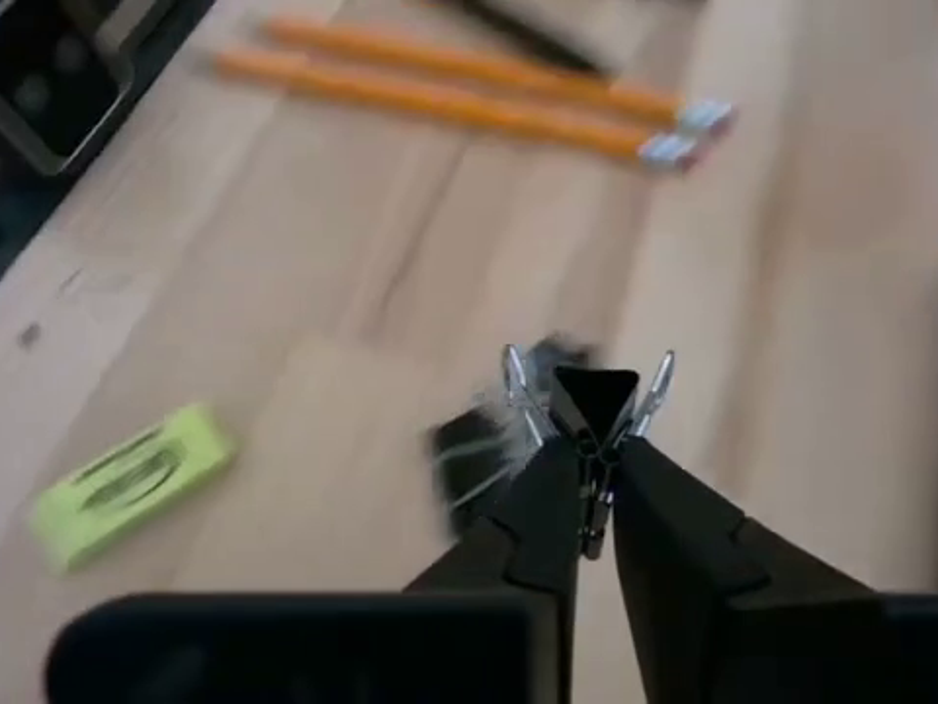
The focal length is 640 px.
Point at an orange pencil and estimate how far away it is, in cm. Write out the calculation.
Position in the image: (702, 116)
Edges: (265, 28), (729, 123)
Span in pixels = √((729 − 265)² + (123 − 28)²) = 474 px
Actual span ≈ 17.9 cm
Depth = focal length × actual span / span in pixels = 640 × 17.9 / 474 = 24.2 cm
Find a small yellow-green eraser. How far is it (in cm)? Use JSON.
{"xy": [92, 507], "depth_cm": 16.2}
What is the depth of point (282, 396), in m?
0.185
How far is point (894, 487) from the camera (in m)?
0.196
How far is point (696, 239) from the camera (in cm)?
22.3
